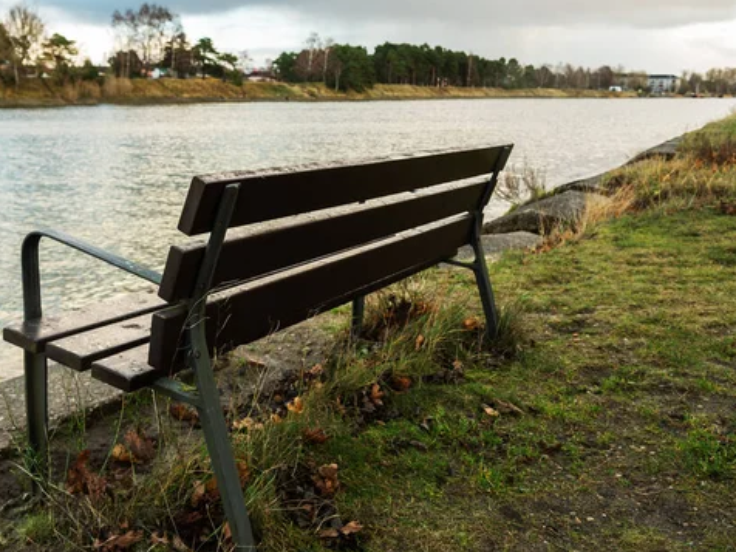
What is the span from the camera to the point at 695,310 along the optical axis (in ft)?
16.1

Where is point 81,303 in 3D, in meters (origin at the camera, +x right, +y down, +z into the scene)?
(-2.68, 0.26, 7.07)

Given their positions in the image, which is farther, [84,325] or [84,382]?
[84,382]

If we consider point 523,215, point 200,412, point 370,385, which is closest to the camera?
point 200,412

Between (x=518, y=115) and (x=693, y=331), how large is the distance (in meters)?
59.6

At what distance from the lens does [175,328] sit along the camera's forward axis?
2.20 metres

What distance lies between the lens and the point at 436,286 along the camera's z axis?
494 centimetres

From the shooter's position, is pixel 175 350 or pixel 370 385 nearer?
pixel 175 350

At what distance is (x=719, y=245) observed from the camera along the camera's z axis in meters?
6.84

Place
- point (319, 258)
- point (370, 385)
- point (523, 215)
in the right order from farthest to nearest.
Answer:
point (523, 215) > point (370, 385) > point (319, 258)

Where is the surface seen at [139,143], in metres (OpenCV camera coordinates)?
(-8.37, -4.88, 27.70)

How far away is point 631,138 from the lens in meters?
33.1

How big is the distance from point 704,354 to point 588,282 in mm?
1676

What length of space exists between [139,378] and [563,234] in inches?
239

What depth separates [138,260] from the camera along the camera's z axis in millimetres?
9092

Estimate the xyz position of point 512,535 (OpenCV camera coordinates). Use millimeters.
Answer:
(483, 867, 2535)

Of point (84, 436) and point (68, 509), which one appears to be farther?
point (84, 436)

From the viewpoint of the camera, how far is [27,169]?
19.1 m

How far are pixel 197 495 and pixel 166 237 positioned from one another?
28.1 feet

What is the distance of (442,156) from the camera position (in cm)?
338

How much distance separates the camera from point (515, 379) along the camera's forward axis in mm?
3836

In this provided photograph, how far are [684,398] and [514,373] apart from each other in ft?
2.67

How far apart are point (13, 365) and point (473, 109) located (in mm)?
73572
